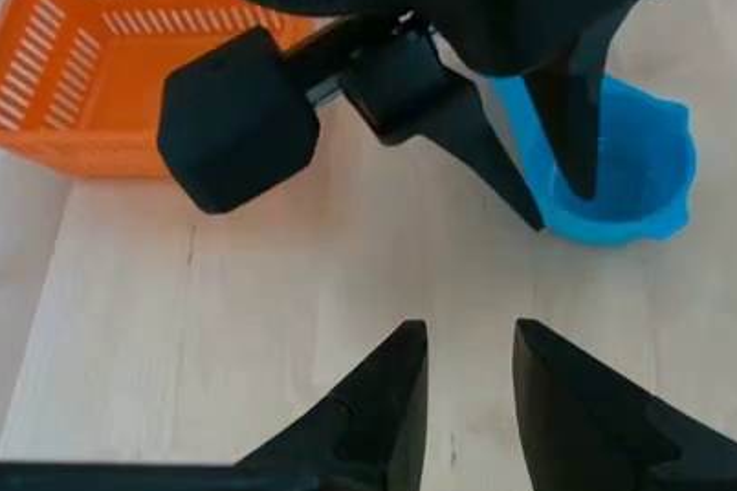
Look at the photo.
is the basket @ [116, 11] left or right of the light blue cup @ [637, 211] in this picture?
Left.

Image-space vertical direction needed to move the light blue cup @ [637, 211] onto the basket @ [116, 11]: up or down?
Up.

